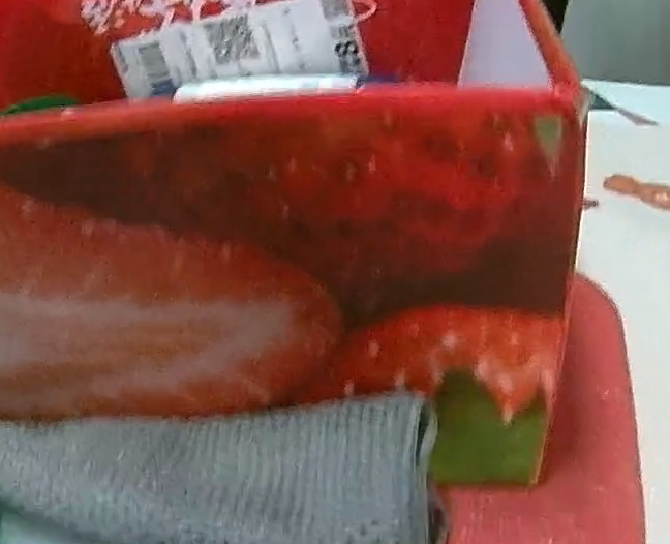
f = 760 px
[INFO] which nearer pixel (20, 61) or pixel (373, 360): pixel (373, 360)
[INFO] pixel (384, 215) camera range: 0.181 metres
[INFO] depth of pixel (548, 250): 0.181 metres
[INFO] pixel (48, 515) camera depth: 0.199 metres
[INFO] pixel (527, 341) depth from viewpoint: 0.198 metres
[INFO] measured depth of pixel (126, 268): 0.199 metres
